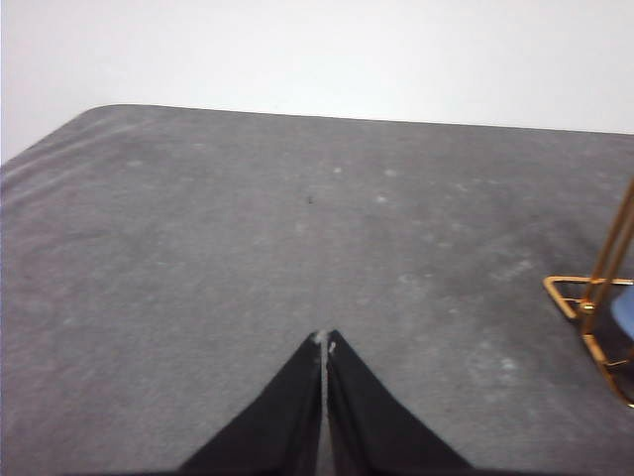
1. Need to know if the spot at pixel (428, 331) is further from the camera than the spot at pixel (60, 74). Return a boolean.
false
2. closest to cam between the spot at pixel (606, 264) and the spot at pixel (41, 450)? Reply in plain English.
It's the spot at pixel (41, 450).
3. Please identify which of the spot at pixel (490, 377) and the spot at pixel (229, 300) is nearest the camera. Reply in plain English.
the spot at pixel (490, 377)
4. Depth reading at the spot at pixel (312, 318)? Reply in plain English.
Its depth is about 32.2 centimetres.
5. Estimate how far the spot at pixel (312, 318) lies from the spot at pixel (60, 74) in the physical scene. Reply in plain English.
roughly 60.5 centimetres
